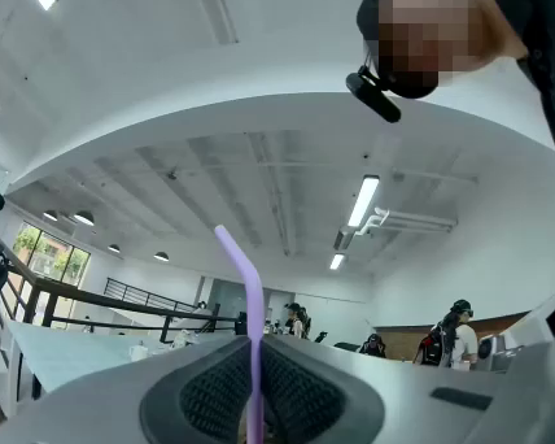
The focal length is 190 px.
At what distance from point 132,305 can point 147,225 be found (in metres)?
6.453

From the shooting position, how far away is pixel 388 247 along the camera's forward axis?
176.72 inches

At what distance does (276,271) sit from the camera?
6634 mm

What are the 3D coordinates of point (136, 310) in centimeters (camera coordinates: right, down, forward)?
(-136.9, 85.7, 149.6)

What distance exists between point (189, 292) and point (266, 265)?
314.9 centimetres

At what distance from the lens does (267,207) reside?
4742 mm

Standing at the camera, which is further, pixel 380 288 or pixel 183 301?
pixel 183 301

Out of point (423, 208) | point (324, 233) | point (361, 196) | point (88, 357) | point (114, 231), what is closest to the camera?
point (88, 357)

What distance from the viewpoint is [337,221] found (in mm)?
4390

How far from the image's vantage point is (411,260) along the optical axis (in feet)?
13.576

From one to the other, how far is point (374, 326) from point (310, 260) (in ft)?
9.716

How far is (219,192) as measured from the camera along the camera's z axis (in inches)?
164.56

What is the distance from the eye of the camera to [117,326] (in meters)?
1.276

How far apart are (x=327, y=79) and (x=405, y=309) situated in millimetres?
4890

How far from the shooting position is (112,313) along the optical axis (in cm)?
621.1

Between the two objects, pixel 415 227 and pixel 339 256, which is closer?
pixel 415 227

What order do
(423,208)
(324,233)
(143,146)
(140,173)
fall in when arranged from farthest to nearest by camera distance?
(324,233) → (140,173) → (423,208) → (143,146)

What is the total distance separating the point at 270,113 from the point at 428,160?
2.650 m

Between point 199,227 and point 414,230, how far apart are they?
621.9cm

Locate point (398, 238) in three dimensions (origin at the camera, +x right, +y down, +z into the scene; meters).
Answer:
(2.700, 0.313, 4.042)

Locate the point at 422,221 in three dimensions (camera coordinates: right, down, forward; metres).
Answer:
(2.163, -0.049, 2.631)

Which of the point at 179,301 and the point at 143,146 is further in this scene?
the point at 179,301

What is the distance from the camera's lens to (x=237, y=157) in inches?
133.49
